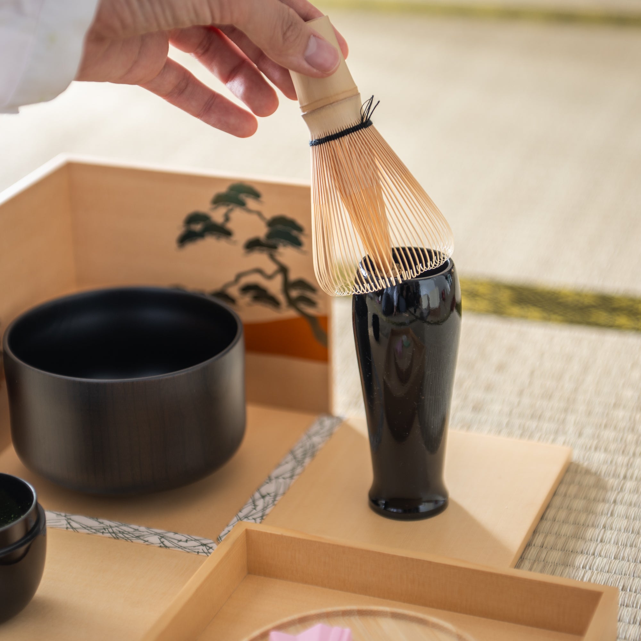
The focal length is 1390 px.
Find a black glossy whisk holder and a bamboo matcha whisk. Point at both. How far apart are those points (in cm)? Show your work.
Black glossy whisk holder: pixel (408, 384), depth ≈ 53.8 cm
Bamboo matcha whisk: pixel (362, 193), depth ≈ 51.4 cm
Difference across the image ≈ 7.4 cm
Depth difference = 53.8 - 51.4 = 2.4 cm
Distance = √(difference across the image² + depth difference²) = √(7.4² + 2.4²) = 7.8 cm
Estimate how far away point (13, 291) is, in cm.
62.8
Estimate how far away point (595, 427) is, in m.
0.66
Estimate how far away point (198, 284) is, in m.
0.67
